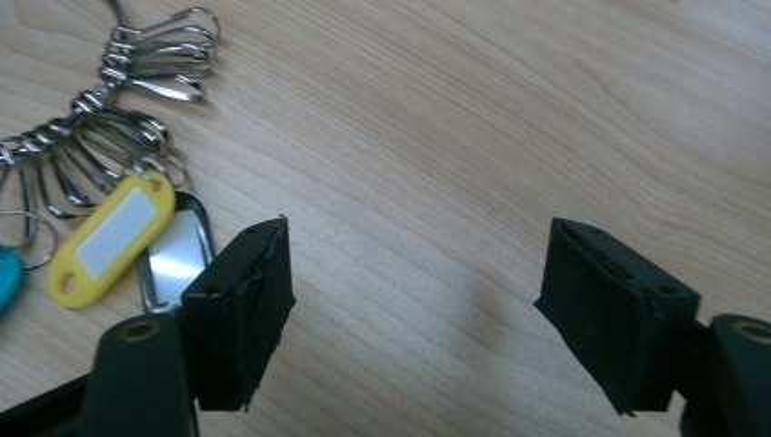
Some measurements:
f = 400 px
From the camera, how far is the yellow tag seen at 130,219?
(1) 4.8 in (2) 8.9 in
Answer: 1
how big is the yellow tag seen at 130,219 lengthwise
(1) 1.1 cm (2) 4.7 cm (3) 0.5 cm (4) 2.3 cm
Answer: 2
